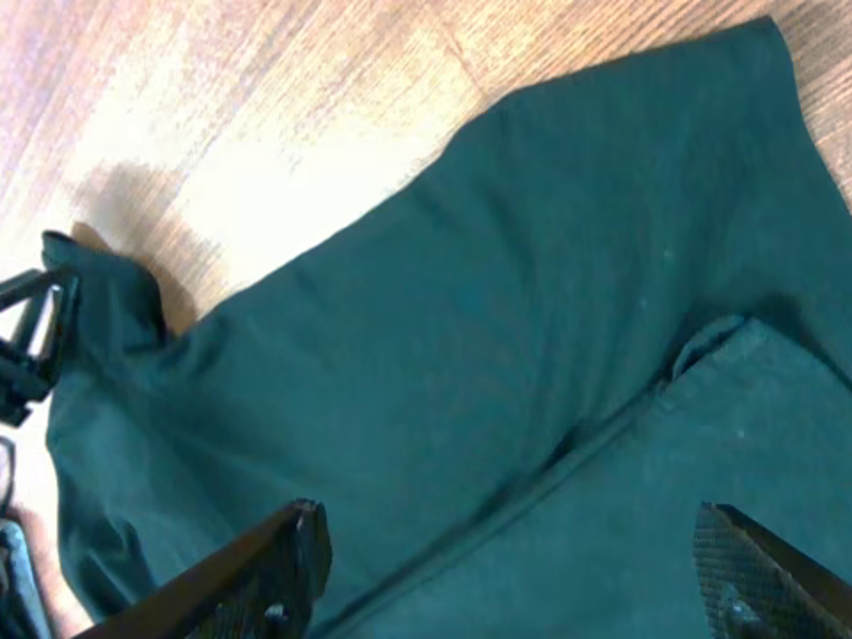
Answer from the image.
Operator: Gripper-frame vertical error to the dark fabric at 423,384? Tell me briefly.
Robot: You'd move 7.8 cm down.
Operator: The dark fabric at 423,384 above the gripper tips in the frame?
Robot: Yep.
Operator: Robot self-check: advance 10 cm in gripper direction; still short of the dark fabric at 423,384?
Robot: yep
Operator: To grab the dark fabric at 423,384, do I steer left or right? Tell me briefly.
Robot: Pretty sure it's left.
